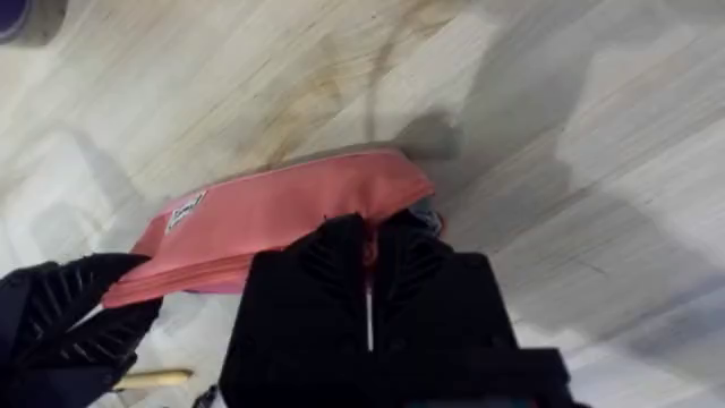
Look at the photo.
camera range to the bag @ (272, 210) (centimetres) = 24.0
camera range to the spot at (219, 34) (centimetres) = 29.7
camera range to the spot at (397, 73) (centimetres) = 26.9
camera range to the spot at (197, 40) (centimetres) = 30.2
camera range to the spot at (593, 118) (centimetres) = 24.5
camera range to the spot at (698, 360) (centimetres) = 25.9
